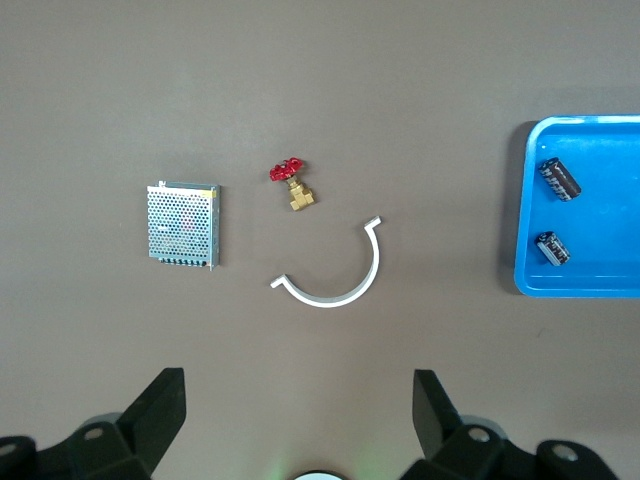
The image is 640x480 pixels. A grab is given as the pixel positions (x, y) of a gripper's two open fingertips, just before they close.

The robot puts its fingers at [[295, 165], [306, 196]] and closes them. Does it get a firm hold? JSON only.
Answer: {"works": false, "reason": "too_narrow"}

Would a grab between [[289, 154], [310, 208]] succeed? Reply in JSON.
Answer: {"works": true}

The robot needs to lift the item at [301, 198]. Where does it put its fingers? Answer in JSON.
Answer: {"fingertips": [[281, 156], [314, 206]]}

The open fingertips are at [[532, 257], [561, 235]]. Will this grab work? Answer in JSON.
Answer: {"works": true}

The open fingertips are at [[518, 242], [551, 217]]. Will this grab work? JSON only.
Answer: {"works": false, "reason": "slips"}

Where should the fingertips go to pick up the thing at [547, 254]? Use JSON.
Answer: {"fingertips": [[533, 257], [561, 236]]}

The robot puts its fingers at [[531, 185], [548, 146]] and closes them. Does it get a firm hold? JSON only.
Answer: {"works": false, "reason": "blocked"}

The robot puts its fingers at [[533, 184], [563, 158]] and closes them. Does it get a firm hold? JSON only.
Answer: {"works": true}

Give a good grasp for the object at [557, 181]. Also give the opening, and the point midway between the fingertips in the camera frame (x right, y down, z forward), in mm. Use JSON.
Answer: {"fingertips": [[536, 199], [575, 162]], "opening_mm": 73, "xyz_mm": [343, -93, 567]}

